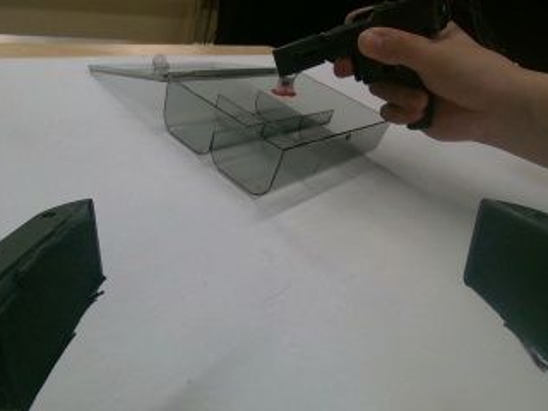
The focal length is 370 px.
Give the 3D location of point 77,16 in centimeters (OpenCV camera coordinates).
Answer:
(-77.0, -74.4, 139.0)

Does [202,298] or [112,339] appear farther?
[202,298]

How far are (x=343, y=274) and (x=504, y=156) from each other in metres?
0.431

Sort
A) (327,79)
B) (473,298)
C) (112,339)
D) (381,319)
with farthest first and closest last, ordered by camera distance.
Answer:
(327,79) > (473,298) > (381,319) > (112,339)

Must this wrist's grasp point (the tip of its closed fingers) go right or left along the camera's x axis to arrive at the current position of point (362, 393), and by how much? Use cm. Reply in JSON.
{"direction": "right", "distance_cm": 3.9}

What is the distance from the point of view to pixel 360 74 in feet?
1.072

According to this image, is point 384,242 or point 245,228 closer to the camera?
point 245,228

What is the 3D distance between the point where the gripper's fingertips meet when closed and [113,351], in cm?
9.4

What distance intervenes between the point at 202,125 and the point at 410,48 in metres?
0.164

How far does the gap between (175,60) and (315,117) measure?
0.691 ft

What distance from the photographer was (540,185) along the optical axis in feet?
1.609

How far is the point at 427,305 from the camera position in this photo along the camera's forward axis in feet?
0.774

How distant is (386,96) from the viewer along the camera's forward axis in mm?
338

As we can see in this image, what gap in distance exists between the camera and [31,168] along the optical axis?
0.712 ft

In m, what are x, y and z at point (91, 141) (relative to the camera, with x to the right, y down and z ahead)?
(-0.134, -0.047, 0.261)

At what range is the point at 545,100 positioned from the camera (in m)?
0.299

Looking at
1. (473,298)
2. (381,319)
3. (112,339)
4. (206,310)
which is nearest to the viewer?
(112,339)

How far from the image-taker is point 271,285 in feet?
0.678

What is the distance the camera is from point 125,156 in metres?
0.260

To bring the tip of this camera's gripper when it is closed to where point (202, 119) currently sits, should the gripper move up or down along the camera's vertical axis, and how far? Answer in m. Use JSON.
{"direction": "up", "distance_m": 0.067}

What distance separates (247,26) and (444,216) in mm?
1377

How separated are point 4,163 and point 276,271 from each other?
178mm

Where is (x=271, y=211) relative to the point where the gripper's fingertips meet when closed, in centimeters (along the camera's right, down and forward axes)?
(-0.3, 0.2, 15.1)

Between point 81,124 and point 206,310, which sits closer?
point 206,310

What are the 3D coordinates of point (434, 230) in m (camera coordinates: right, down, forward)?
(0.131, 0.020, 0.317)

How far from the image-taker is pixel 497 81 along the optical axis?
29.8cm

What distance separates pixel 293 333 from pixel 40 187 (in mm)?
166
